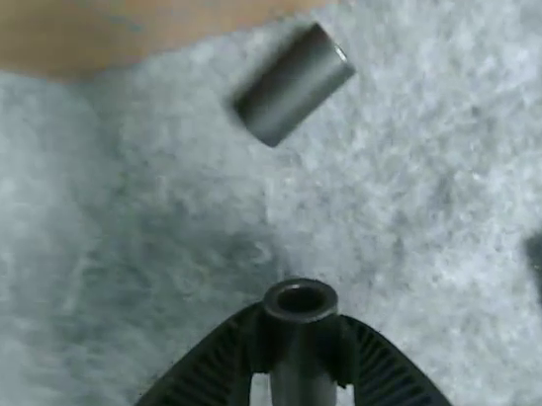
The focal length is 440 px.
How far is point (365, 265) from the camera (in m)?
0.148
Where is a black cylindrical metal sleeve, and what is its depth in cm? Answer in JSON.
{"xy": [314, 66], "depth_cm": 12.6}
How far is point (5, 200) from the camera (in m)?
0.172
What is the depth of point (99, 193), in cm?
16.3
